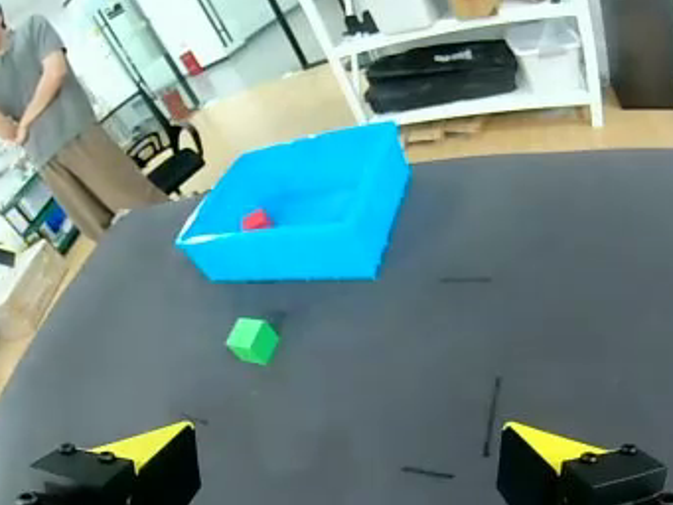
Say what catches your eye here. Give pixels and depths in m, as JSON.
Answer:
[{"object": "red cube", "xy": [255, 217], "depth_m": 0.485}, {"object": "box", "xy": [326, 247], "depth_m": 0.366}]

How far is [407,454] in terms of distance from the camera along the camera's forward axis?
0.25 meters

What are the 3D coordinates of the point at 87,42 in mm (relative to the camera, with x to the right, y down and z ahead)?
(-2592, -2225, 3378)

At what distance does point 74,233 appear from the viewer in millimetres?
3437

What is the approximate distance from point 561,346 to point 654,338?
0.236 feet

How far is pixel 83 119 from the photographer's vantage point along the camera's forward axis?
1304 millimetres

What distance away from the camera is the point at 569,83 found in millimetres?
1468

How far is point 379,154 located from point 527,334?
0.708 ft

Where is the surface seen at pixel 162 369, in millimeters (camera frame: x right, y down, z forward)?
(-195, 127, 424)

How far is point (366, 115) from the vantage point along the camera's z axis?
6.469ft

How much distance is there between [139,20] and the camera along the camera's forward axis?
3541 mm

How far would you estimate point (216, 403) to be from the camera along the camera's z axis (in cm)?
35.9

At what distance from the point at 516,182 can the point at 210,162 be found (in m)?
2.74

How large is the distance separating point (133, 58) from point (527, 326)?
4.61 m

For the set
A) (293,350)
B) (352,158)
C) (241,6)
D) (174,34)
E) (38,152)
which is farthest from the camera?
(174,34)

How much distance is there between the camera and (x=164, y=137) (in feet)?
6.88

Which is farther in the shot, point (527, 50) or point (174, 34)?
point (174, 34)

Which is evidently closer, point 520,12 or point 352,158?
point 352,158
